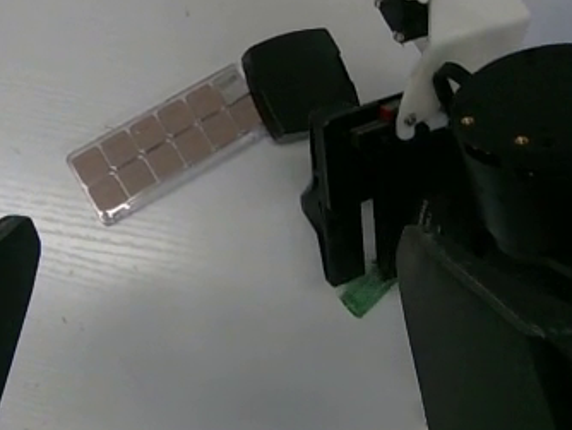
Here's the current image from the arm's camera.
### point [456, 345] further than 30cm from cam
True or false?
false

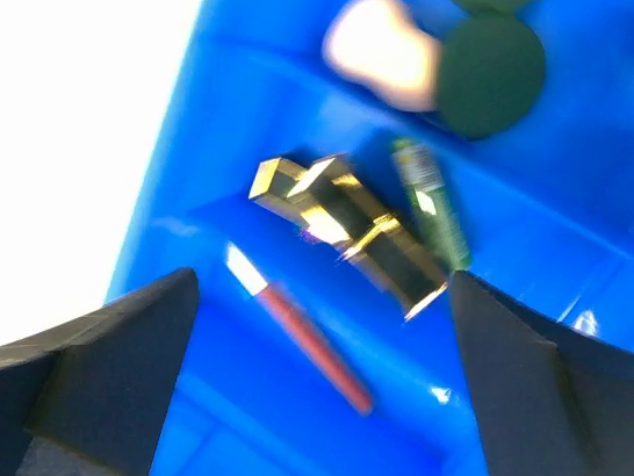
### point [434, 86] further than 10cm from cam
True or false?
true

